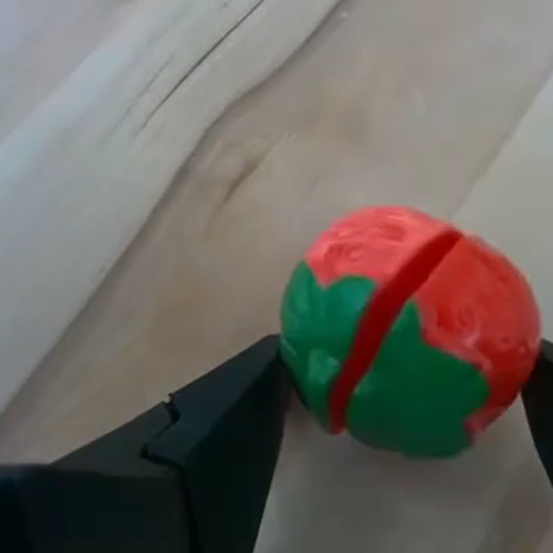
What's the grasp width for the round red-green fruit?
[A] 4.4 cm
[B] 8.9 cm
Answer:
A
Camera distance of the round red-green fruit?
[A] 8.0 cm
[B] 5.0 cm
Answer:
A
